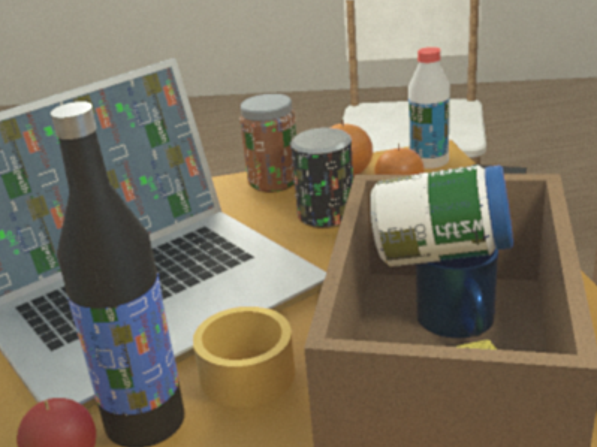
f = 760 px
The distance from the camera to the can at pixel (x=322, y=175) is 93 cm.
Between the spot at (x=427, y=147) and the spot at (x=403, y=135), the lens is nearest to the spot at (x=427, y=147).
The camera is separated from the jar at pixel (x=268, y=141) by 103 cm.
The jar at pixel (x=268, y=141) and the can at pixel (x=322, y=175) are 13 cm apart.
